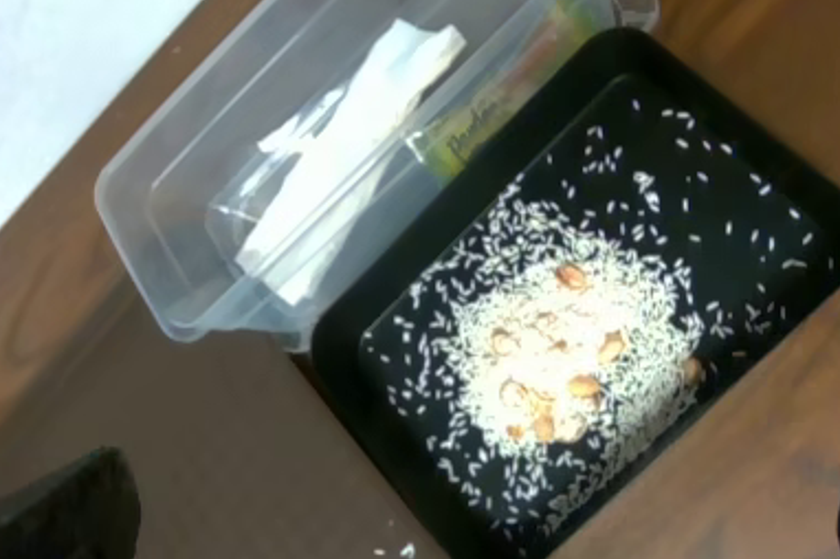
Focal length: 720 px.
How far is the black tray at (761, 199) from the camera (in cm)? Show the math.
True span ≈ 28.7 cm
Edges: (394, 484), (753, 124)
Span in pixels = √((753 − 394)² + (484 − 124)²) = 508 px
Depth = focal length × true span / span in pixels = 720 × 28.7 / 508 = 40.7 cm
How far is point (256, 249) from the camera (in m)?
0.474
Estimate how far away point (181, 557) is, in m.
0.474
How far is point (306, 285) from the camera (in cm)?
44.6
